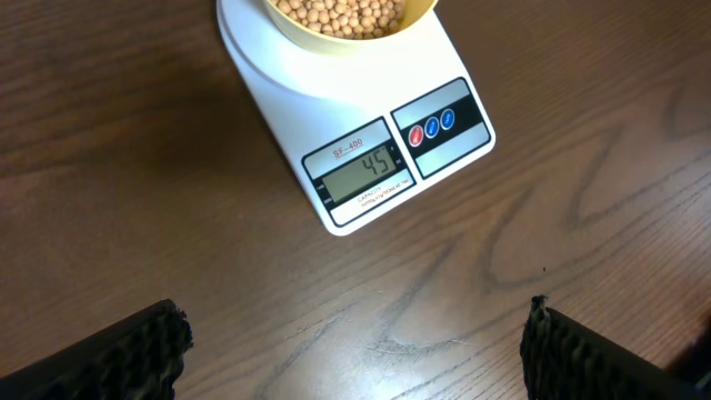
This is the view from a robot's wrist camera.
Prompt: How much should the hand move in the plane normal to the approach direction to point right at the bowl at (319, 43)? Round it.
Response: Left: 0.02 meters, up: 0.06 meters.

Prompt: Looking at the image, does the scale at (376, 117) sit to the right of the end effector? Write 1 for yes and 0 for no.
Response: 1

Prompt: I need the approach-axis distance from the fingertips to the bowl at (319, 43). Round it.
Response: Approx. 0.15 meters.

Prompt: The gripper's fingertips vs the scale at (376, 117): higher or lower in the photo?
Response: Lower.

